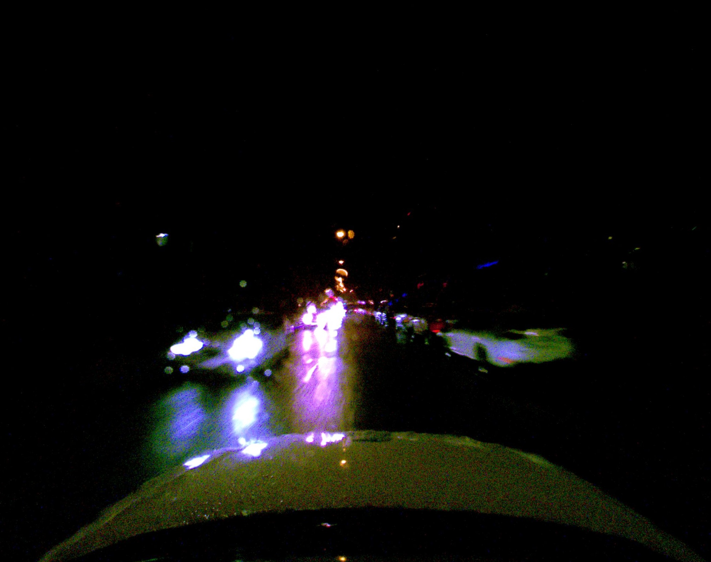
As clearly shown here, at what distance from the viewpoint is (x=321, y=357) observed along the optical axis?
32.5ft

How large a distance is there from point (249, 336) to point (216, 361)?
922 millimetres

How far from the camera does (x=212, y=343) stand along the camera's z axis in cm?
759

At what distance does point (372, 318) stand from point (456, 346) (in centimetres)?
3042

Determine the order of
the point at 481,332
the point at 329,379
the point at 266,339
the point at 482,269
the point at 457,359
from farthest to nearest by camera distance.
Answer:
the point at 482,269 → the point at 457,359 → the point at 266,339 → the point at 481,332 → the point at 329,379

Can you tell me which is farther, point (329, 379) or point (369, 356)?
point (369, 356)

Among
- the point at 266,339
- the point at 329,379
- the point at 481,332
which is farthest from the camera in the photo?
the point at 266,339

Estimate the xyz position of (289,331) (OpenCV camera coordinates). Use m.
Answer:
(-2.12, 1.58, 10.62)

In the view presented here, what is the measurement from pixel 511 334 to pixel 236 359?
594 cm

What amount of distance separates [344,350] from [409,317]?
776 cm

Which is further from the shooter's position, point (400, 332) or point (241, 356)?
point (400, 332)

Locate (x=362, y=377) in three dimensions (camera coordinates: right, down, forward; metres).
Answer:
(0.15, 2.06, 7.07)

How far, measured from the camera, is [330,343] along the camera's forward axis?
543 inches

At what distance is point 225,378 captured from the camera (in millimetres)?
7320

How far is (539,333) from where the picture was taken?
6.51m

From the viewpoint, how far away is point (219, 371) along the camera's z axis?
7431 millimetres

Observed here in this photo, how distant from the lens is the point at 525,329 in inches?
257

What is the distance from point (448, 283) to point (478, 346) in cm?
3560

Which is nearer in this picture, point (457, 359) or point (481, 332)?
point (481, 332)

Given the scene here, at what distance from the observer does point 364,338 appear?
51.1 ft

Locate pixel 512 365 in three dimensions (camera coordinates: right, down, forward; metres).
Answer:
(3.08, 1.63, 6.43)

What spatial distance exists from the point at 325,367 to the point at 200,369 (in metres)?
2.84

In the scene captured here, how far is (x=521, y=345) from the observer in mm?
5869
